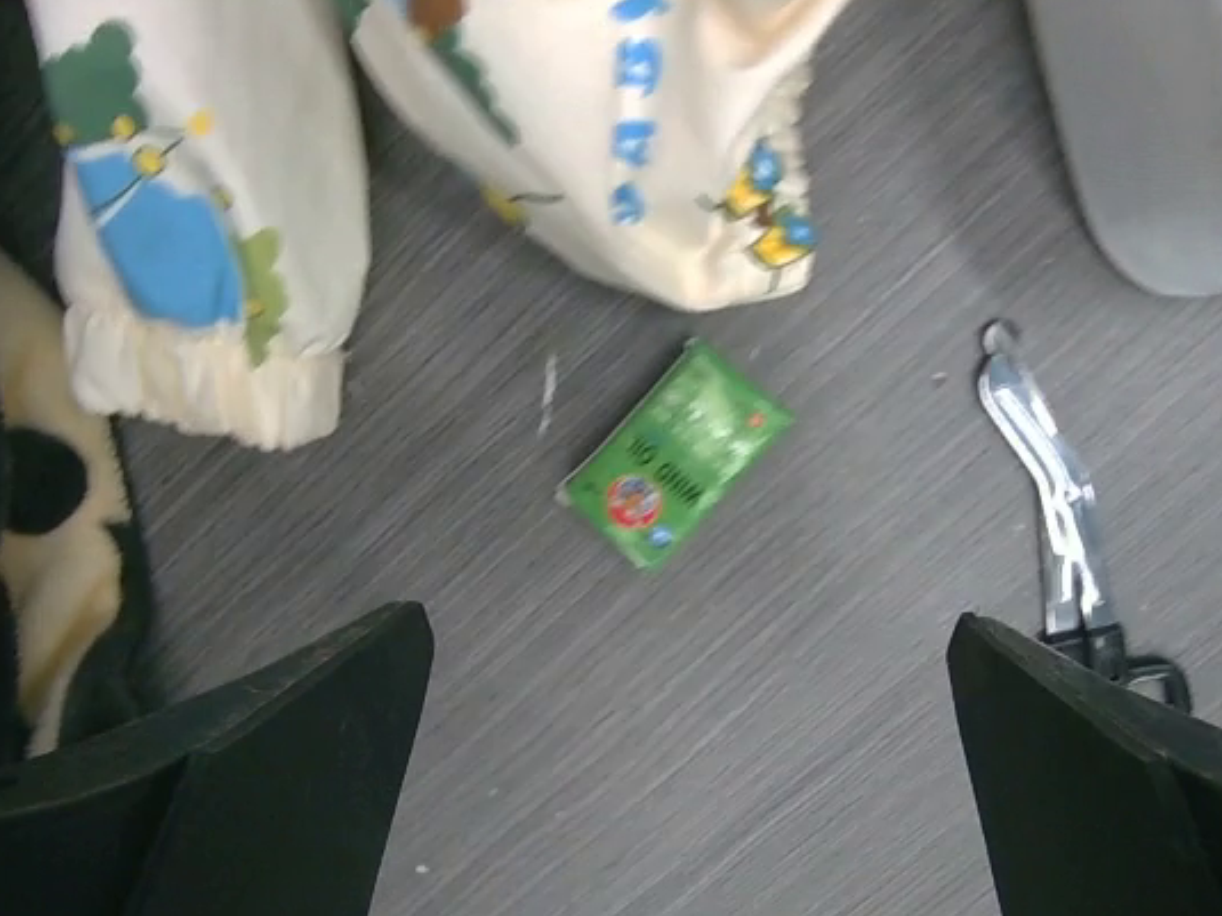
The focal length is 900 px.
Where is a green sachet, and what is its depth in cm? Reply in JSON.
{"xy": [672, 458], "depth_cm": 24.5}
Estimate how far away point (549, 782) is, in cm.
28.6
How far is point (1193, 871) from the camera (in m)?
0.08
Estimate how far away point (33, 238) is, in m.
0.24
